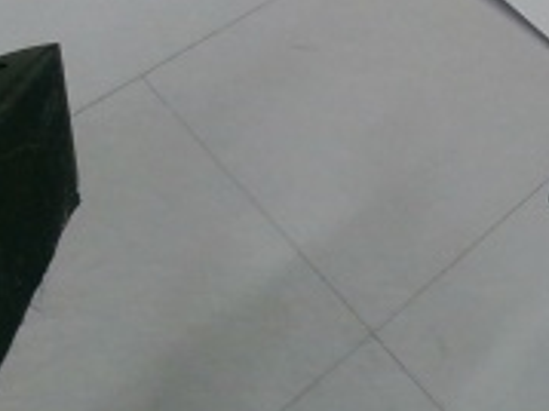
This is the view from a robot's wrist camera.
**In this image, which is closer: pixel 29,93 or pixel 323,191?**
Pixel 29,93 sits closer.

**Depth reading at pixel 170,96? [mm]**
174 mm.

**Given 70 mm, is pixel 535,295 nearer the camera than that?**
No

**Give the depth of pixel 191,164 relative to the camera. [mm]**
164 mm from the camera.

